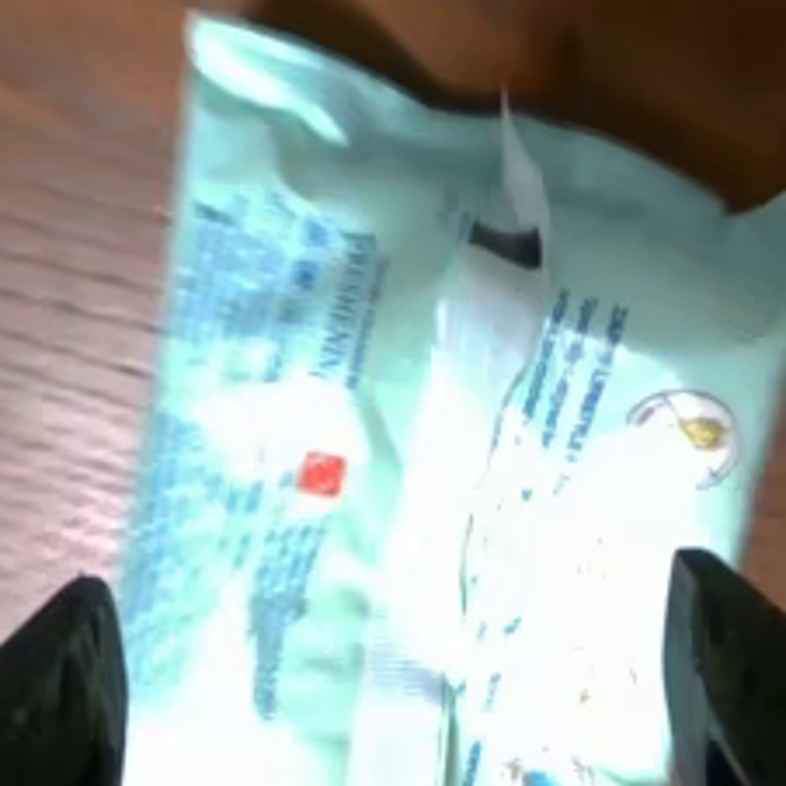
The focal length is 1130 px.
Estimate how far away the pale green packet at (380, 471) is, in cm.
14.1
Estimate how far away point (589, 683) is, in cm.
14.3
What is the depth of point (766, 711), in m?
0.070
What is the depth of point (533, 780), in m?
0.147
